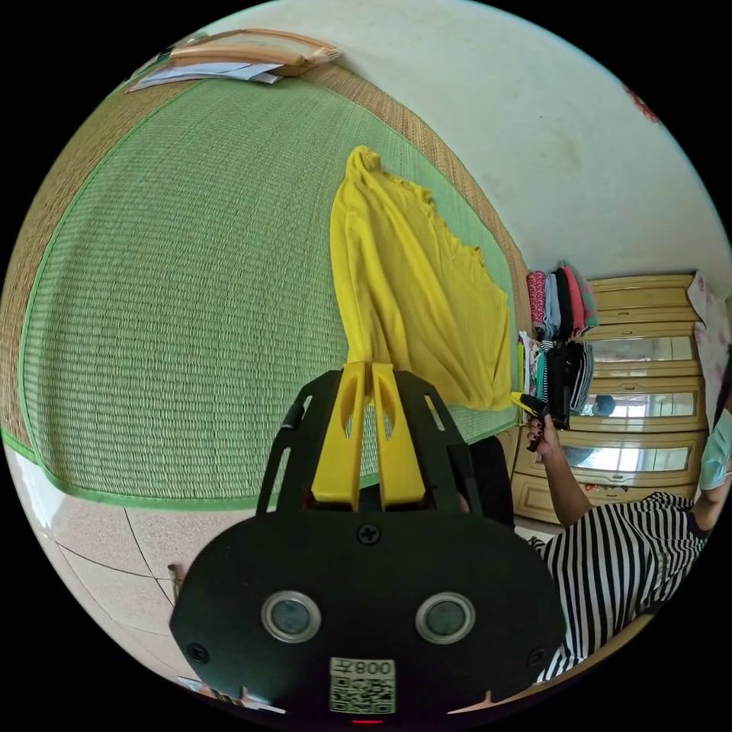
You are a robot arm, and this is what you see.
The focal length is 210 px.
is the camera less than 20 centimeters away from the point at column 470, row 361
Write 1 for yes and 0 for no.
0

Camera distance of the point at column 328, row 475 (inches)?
Estimated at 2.6 inches.

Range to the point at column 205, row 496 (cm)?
It's about 12.2 centimeters away.

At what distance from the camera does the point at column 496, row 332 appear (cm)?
Roughly 48.9 centimeters from the viewpoint.

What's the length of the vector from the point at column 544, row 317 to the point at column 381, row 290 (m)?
1.178 meters or so.

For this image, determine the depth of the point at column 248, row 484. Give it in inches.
About 5.7 inches from the camera.

